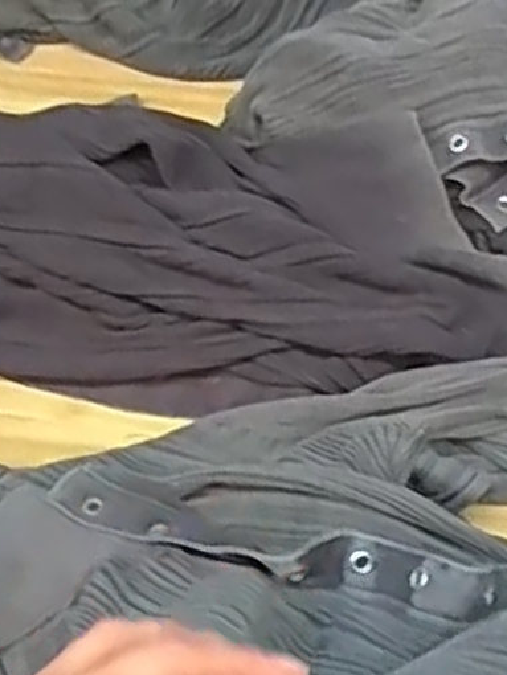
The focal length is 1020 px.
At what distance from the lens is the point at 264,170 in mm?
616

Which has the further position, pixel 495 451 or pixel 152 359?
pixel 152 359

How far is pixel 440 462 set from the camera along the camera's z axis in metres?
0.51

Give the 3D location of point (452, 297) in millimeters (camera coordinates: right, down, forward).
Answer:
(112, -23, 566)

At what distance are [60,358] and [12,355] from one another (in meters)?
0.03

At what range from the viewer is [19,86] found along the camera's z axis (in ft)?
2.74

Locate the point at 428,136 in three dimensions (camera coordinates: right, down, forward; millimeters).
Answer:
(104, -118, 597)

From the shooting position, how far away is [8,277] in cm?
62.4

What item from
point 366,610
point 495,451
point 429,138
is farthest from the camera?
point 429,138

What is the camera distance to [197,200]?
611 millimetres

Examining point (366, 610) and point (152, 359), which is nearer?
point (366, 610)

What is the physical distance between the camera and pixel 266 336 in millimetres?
572

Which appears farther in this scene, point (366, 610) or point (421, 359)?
point (421, 359)

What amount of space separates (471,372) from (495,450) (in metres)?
0.05

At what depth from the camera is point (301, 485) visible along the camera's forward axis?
49.8 centimetres

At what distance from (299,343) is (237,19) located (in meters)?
0.36

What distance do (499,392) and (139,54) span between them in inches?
16.94

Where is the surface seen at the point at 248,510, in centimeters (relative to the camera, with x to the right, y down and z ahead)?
(-0.2, 8.4, 49.0)

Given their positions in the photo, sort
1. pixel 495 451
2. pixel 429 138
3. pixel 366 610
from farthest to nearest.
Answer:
pixel 429 138 > pixel 495 451 > pixel 366 610

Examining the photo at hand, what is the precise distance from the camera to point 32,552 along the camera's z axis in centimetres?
46.6

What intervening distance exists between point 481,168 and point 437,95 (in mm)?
50

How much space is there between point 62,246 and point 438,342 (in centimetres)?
22.8

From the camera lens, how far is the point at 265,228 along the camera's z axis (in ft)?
1.93
